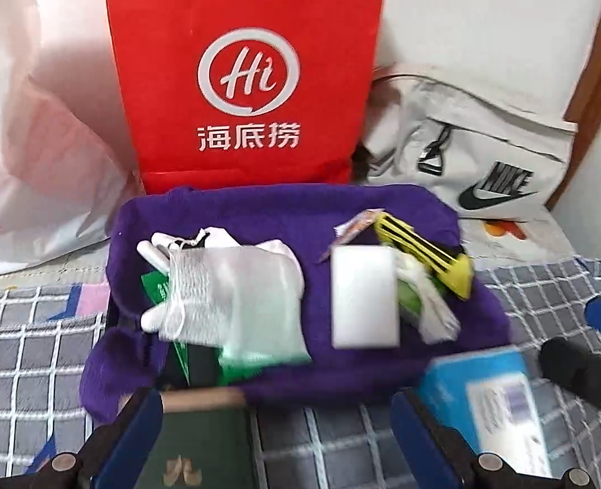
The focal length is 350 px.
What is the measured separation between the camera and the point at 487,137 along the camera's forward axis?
35.2 centimetres

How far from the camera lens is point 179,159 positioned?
0.323 metres

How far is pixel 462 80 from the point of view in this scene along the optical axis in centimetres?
32.8

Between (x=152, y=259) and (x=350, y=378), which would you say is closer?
(x=350, y=378)

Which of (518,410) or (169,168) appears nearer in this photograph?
(518,410)

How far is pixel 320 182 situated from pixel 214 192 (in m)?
0.114

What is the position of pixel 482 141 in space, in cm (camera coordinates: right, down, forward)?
(21.3, -12.7, 35.3)

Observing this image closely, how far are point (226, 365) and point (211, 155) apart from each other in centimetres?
20.2

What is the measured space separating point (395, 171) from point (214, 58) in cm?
24.0

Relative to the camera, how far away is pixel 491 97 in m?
0.340

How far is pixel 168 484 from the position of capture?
13.9cm

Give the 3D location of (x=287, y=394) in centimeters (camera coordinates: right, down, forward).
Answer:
(-0.8, 10.0, 21.5)

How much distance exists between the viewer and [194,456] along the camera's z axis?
0.153m

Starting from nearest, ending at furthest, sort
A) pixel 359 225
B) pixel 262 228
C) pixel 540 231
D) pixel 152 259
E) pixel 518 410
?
pixel 518 410 < pixel 152 259 < pixel 359 225 < pixel 262 228 < pixel 540 231

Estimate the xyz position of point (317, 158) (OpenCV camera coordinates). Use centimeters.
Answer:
(1.9, -9.0, 35.2)

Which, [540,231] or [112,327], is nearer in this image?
[112,327]

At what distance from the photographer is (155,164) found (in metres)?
0.323

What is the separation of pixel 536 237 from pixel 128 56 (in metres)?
0.567

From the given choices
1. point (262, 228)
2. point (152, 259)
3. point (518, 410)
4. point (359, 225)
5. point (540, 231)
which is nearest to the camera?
point (518, 410)

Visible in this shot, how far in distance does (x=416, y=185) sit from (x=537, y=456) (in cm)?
30.4

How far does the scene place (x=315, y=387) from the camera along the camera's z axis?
21.9 cm

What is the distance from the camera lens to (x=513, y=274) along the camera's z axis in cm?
37.4

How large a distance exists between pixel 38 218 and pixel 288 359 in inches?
9.94
